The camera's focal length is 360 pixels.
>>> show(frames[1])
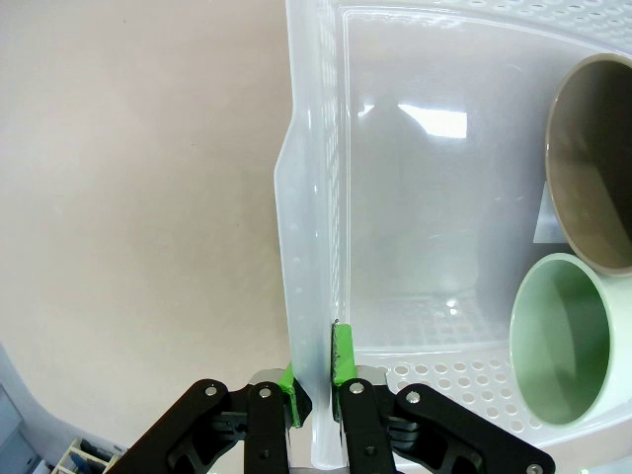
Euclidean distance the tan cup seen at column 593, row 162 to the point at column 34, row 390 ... 0.648 metres
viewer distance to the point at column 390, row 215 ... 0.192 metres
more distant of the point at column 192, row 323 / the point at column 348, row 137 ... the point at column 192, row 323
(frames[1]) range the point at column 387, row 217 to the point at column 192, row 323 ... 0.157 metres
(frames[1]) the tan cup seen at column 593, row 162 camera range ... 0.148 metres
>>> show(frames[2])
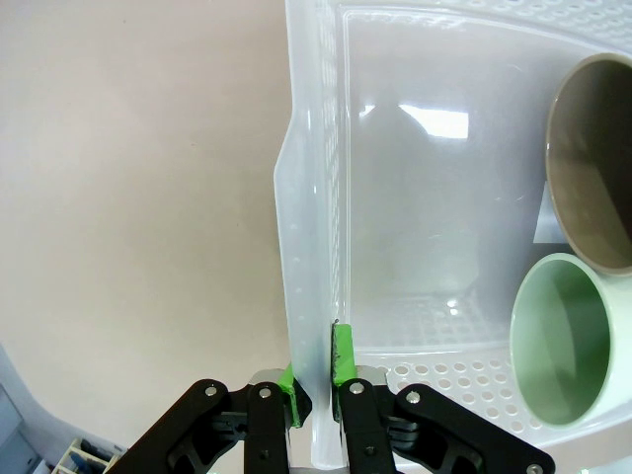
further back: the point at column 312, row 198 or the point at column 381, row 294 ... the point at column 381, row 294
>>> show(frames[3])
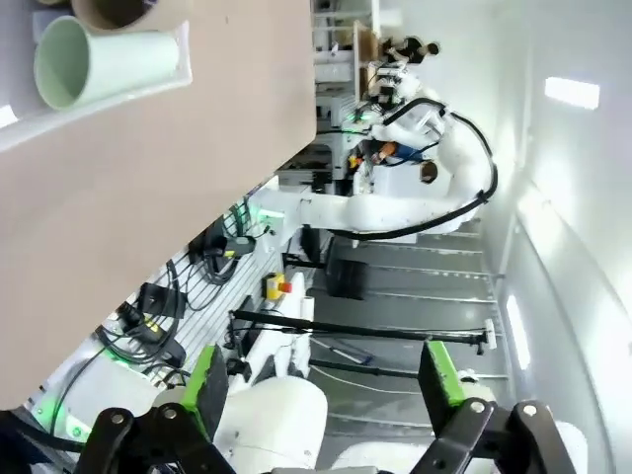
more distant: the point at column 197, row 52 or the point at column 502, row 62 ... the point at column 502, row 62
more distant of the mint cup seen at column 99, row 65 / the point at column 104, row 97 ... the point at column 104, row 97
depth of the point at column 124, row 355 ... 0.543 metres
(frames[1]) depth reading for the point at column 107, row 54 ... 0.171 metres
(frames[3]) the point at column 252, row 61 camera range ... 0.678 metres
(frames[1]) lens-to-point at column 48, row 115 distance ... 0.192 metres
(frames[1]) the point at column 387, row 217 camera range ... 0.193 metres
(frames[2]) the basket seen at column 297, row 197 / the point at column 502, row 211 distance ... 0.139 metres
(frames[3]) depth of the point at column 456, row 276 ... 4.371 metres
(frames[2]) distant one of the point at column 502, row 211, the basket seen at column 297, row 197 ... the point at column 502, row 211
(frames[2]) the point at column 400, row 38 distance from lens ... 0.146 metres
